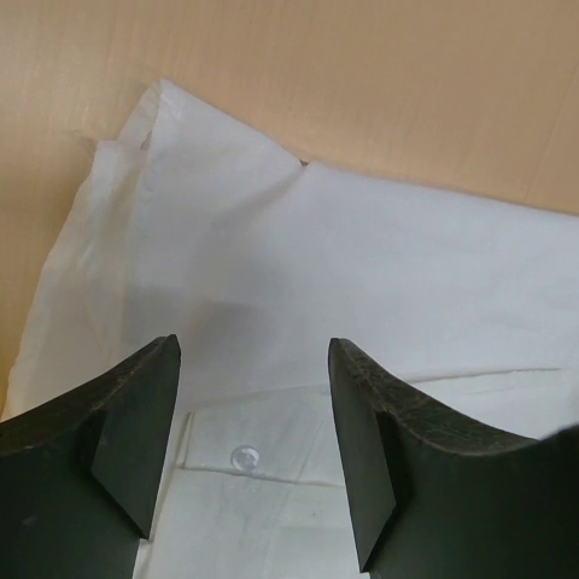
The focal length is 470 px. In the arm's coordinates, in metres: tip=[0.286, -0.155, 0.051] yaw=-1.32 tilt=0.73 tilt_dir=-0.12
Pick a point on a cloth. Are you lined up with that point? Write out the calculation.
Cloth: pixel (202, 235)
Where the gripper would land if lowered straight down: (226, 317)
Gap right in the picture ~ -0.008 m
Gap up in the picture ~ 0.032 m
Picture right, in the arm's axes = (cos(yaw), sin(yaw)) = (cos(-1.32), sin(-1.32)) = (0.248, -0.969)
Picture up, in the arm's axes = (-sin(yaw), cos(yaw)) = (0.969, 0.248)
Move = gap right * picture right + gap up * picture up = -0.008 * (0.248, -0.969) + 0.032 * (0.969, 0.248) = (0.029, 0.016) m
New position = tip + move = (0.286, -0.155) + (0.029, 0.016) = (0.315, -0.139) m
Distance to move = sqrt(0.029**2 + 0.016**2) = 0.033 m
Lined up (within 0.02 m)? 0.033 >= 0.02, so no
